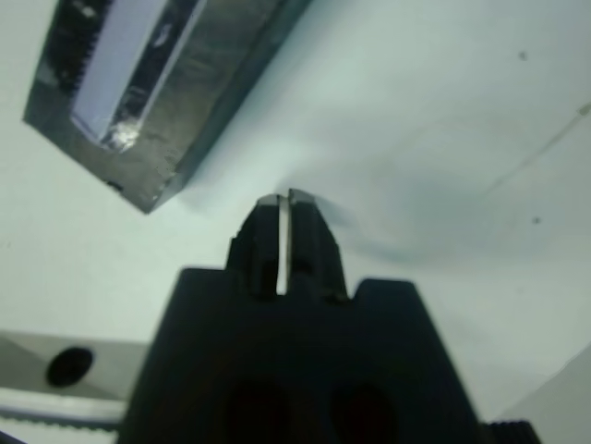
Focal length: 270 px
> Do you think the spot at pixel 330,214 or the spot at pixel 477,83 is closer to the camera?
[1] the spot at pixel 330,214
[2] the spot at pixel 477,83
2
> Is the spot at pixel 548,286 at less than 23cm from the camera?
[1] No
[2] Yes
2
> Tell me if the spot at pixel 340,128 is nearer to the camera than 7cm.
[1] No
[2] Yes
1
